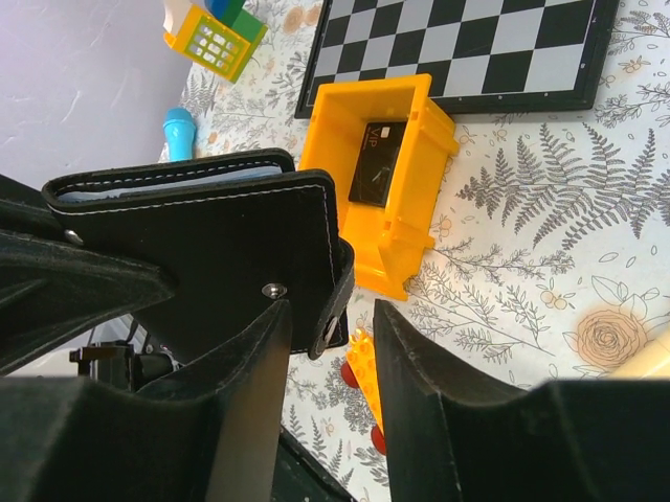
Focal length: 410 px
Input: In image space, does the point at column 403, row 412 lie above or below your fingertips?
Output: In the picture, the point at column 403, row 412 is below the fingertips.
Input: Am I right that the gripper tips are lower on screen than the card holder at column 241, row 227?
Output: Yes.
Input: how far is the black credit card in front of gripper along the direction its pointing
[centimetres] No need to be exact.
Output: Approximately 28 centimetres.
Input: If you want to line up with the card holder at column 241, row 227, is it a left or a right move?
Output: For the card holder, it's left.
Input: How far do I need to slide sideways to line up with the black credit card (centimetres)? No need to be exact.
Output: Roughly 5 centimetres to the right for the black credit card.
